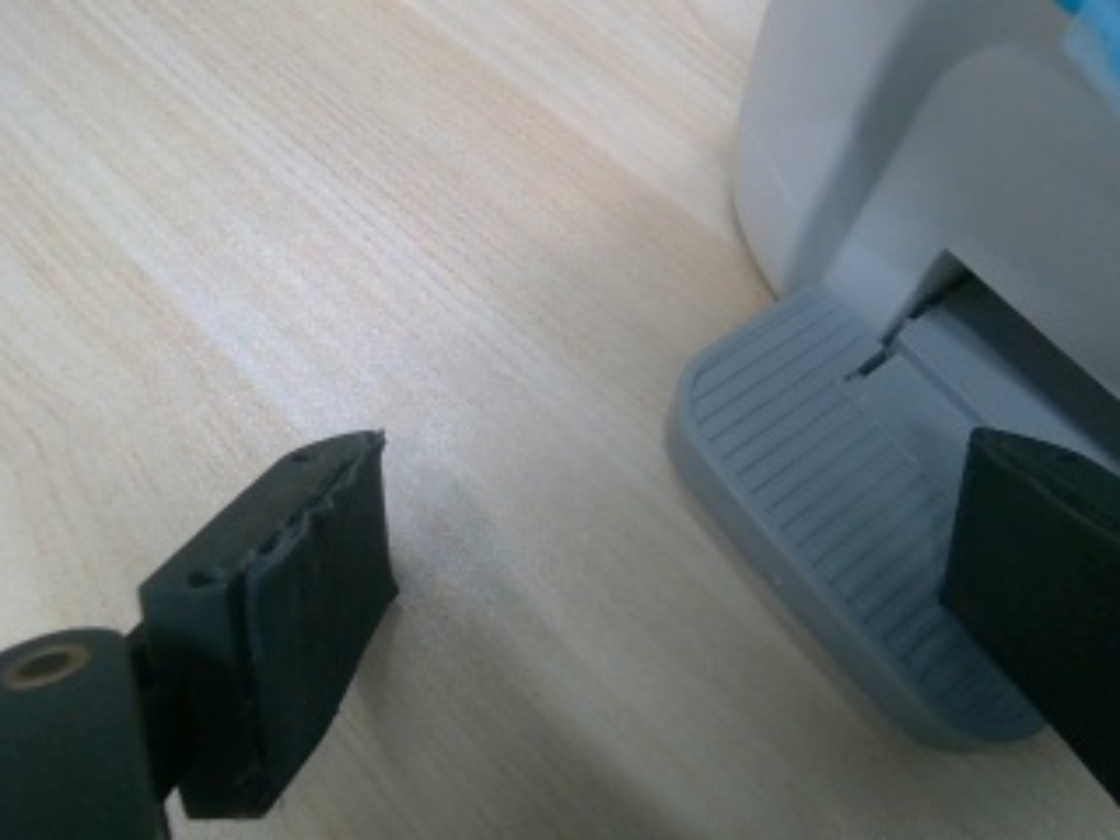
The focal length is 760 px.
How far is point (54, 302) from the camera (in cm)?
12.0
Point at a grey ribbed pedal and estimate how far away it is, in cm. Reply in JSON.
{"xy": [827, 498], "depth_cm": 11.0}
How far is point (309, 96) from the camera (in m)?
0.15
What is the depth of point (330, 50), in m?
0.16
